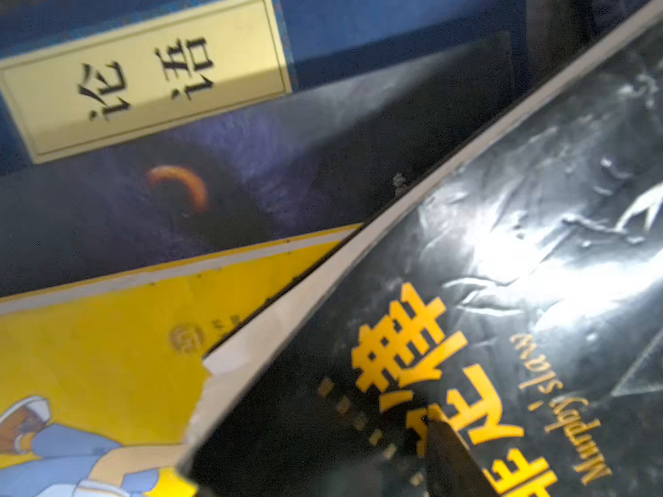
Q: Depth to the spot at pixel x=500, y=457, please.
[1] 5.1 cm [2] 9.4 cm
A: 2
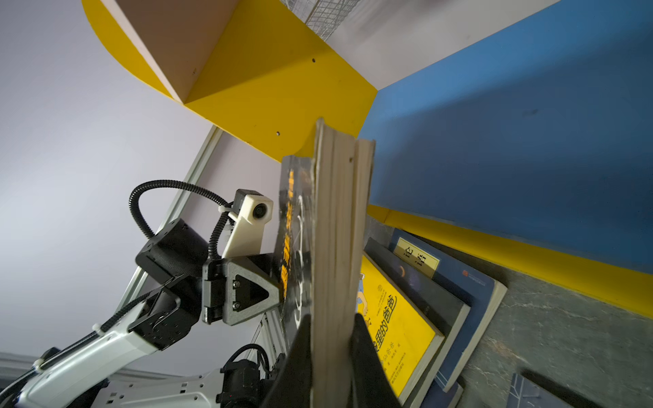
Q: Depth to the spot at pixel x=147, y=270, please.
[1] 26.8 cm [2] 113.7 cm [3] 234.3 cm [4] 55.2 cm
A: 1
